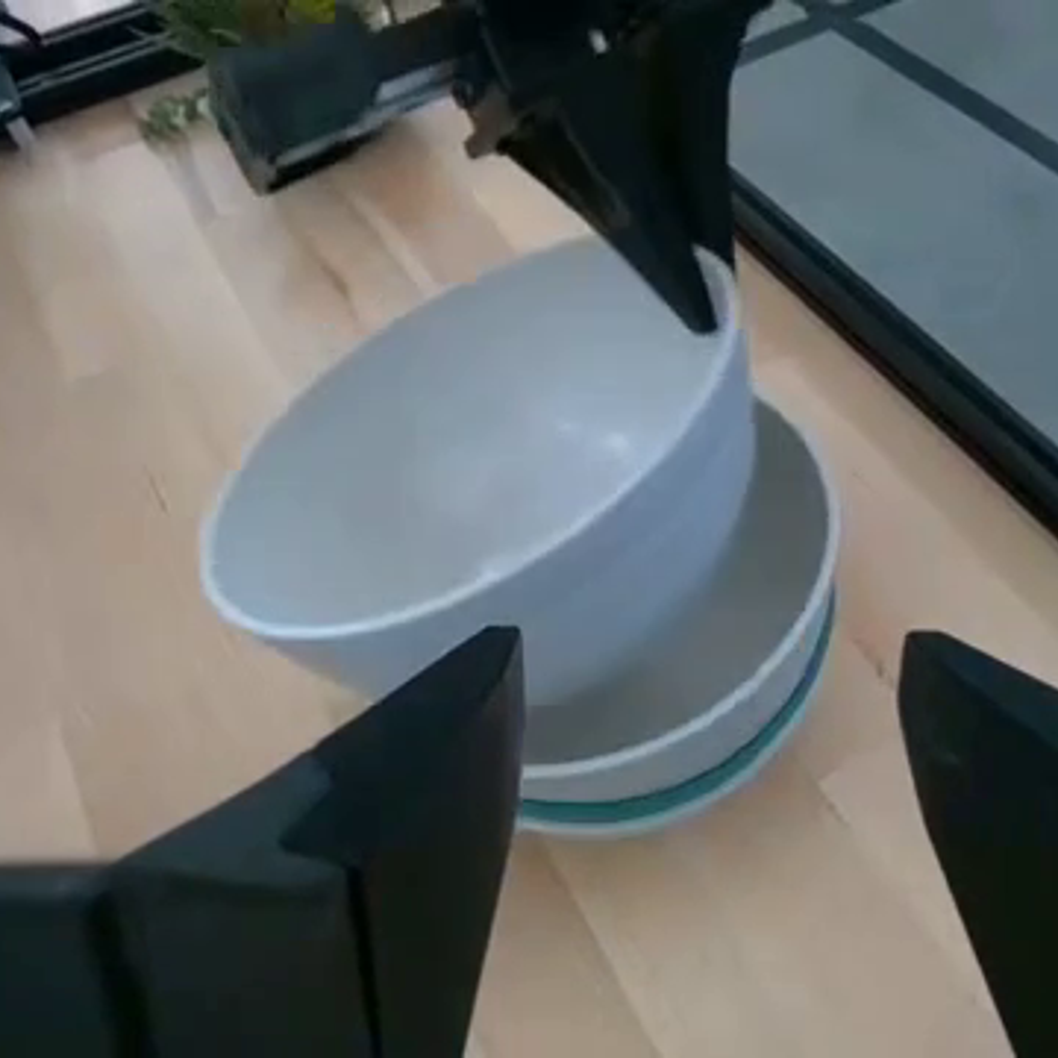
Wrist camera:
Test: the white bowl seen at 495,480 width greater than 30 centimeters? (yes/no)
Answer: No.
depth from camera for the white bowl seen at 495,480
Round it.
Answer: 31 centimeters.
